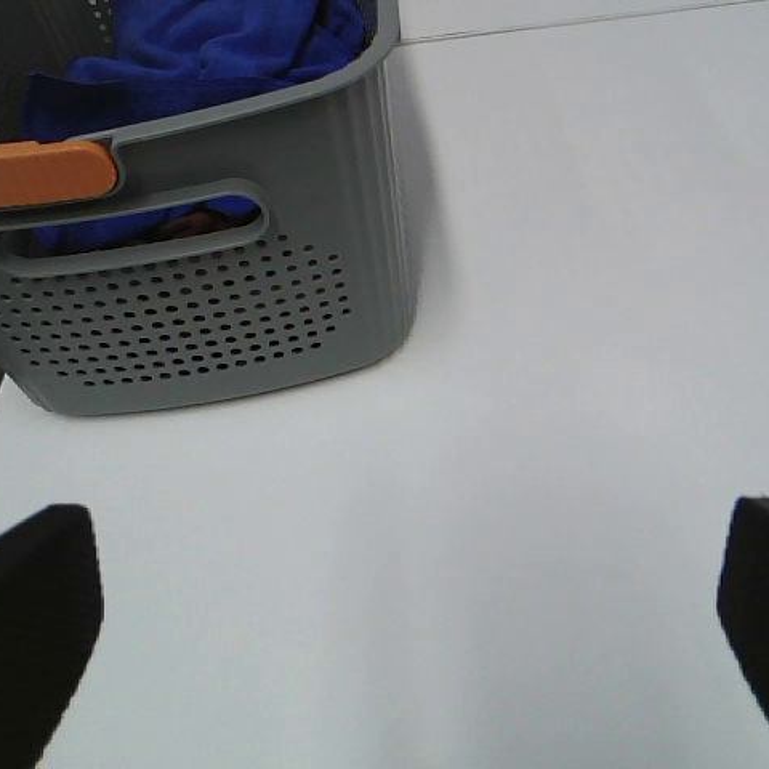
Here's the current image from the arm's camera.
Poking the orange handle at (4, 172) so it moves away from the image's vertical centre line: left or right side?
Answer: right
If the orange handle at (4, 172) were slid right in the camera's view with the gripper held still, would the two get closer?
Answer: yes
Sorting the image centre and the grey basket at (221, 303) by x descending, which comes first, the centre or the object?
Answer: the centre
